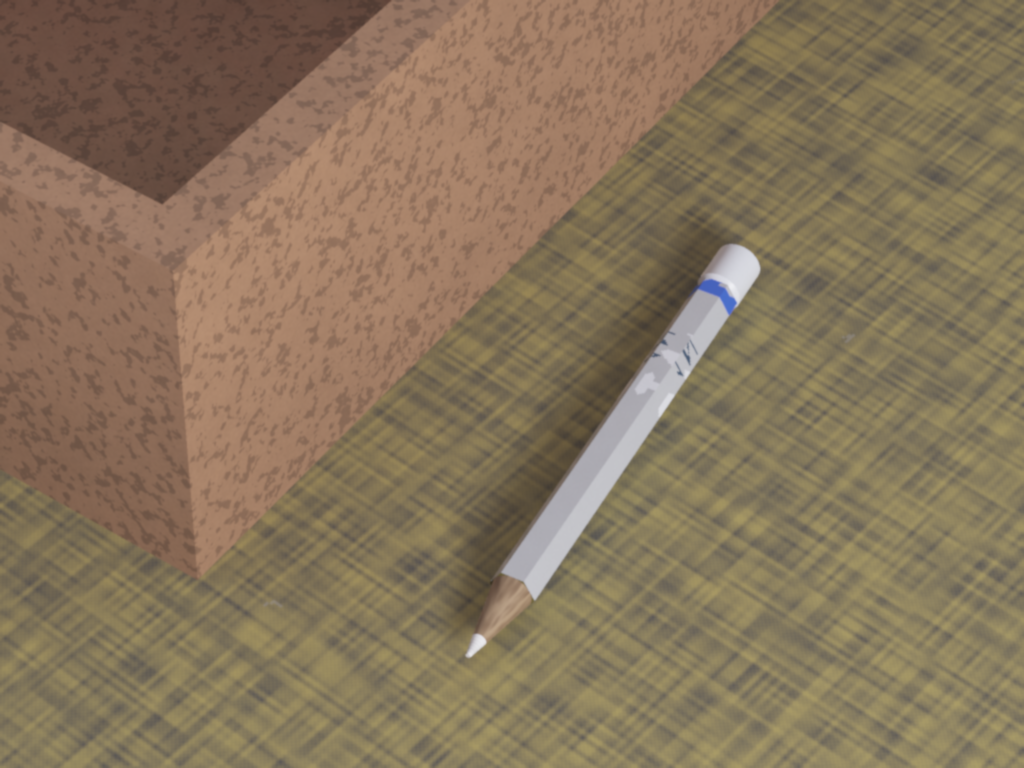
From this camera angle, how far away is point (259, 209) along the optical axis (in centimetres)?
57.2

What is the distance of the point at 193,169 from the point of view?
678 millimetres

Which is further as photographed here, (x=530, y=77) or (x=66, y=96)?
(x=66, y=96)

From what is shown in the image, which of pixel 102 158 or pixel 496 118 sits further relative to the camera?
pixel 102 158

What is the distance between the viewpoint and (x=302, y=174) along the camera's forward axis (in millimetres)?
579

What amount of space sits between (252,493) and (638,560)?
0.224ft

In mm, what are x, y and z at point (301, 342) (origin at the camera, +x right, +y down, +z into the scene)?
(-36, -7, 605)

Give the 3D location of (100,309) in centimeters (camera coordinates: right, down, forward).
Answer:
(-6.7, -1.2, 57.6)

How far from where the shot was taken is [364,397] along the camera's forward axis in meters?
0.635

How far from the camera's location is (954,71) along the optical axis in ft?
2.314

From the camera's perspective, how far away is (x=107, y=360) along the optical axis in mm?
584

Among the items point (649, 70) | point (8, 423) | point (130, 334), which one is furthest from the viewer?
point (649, 70)

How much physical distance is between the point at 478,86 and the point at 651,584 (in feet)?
0.304

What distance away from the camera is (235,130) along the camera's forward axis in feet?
2.251

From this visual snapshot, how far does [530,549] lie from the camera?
60.5 centimetres

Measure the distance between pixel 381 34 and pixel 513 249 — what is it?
7.7 cm

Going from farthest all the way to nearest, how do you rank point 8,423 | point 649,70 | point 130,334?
point 649,70 → point 8,423 → point 130,334

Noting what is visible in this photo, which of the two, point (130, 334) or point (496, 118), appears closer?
point (130, 334)

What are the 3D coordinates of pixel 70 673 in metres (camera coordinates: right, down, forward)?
(-0.075, 0.049, 0.596)

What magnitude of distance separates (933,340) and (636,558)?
3.08 inches

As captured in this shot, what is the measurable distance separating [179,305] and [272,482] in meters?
0.064

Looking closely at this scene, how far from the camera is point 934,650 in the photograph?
0.602m

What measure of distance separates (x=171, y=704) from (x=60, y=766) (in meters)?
0.022
